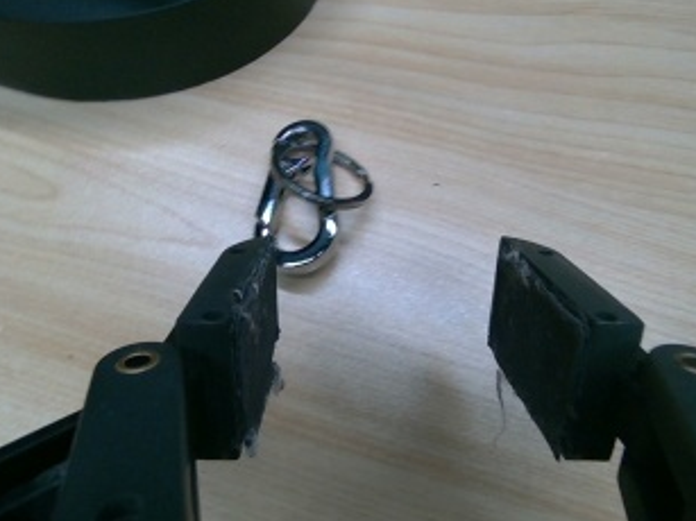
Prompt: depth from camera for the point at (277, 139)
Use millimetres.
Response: 146 millimetres

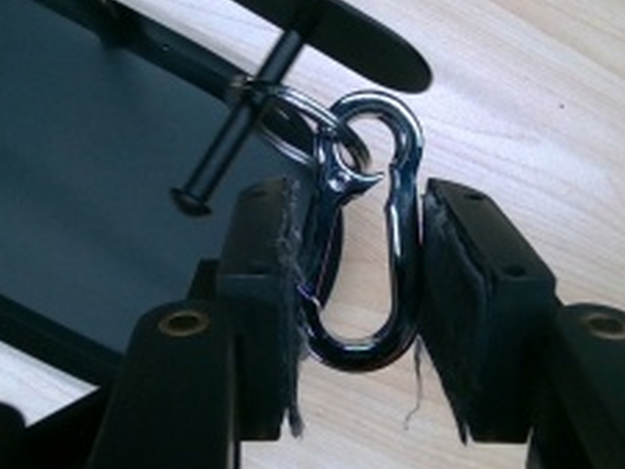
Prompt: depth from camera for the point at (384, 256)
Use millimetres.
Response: 305 millimetres

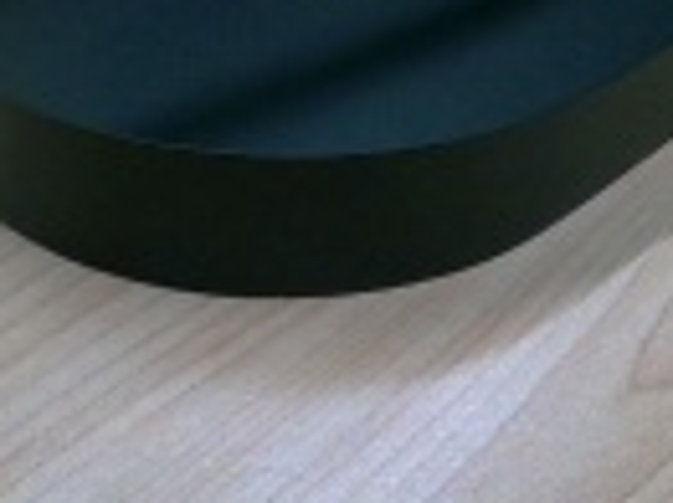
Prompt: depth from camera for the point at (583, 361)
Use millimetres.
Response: 185 millimetres

